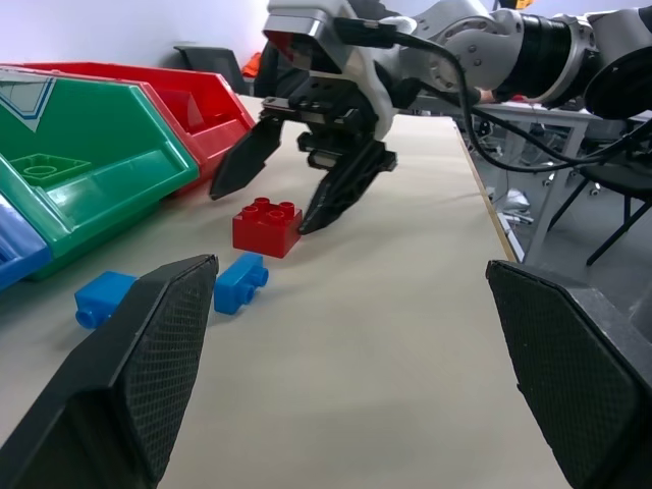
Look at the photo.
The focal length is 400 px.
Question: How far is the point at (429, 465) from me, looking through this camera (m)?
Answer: Close to 0.126 m.

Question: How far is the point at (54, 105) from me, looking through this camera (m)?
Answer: Close to 0.270 m.

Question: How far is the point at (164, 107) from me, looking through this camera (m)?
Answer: Close to 0.277 m.

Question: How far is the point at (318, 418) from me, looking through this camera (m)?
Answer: Close to 0.140 m.

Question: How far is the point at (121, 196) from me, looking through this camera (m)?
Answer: Close to 0.216 m.

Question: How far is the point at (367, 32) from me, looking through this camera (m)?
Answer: Close to 0.218 m.

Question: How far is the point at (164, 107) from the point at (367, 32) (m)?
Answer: It's about 0.148 m.

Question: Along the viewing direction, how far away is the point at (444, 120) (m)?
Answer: Maybe 0.727 m.

